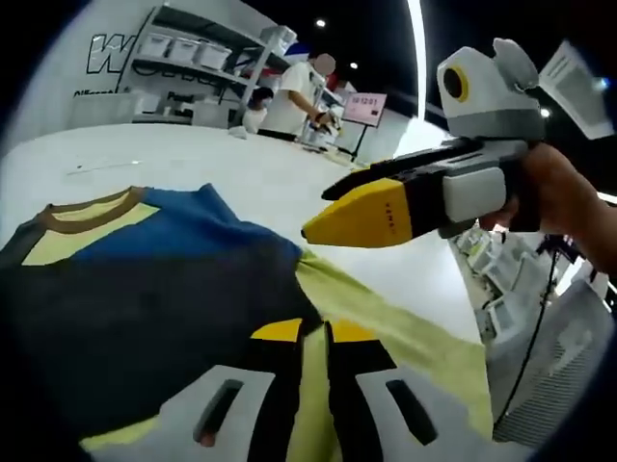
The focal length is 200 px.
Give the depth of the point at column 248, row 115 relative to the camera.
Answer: It's roughly 192.0 cm from the lens.
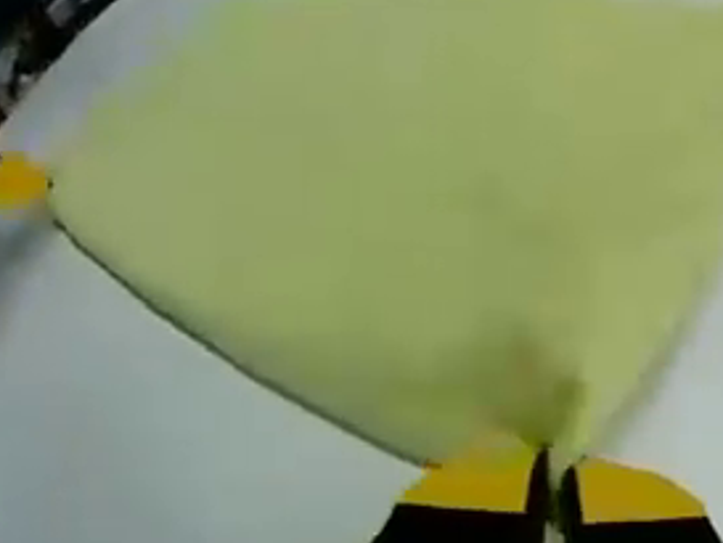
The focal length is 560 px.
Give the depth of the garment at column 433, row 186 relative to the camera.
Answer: It's roughly 18.3 cm from the lens.
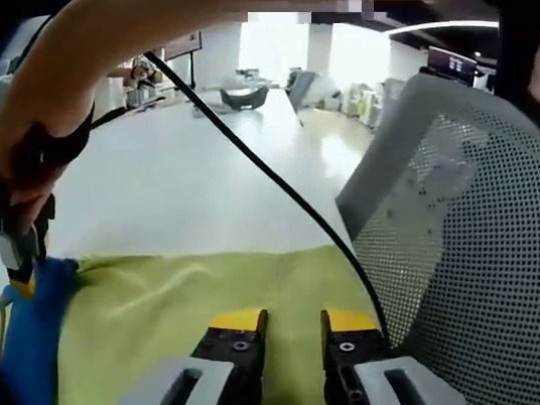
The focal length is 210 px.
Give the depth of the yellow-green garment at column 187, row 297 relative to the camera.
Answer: It's roughly 12.7 cm from the lens.
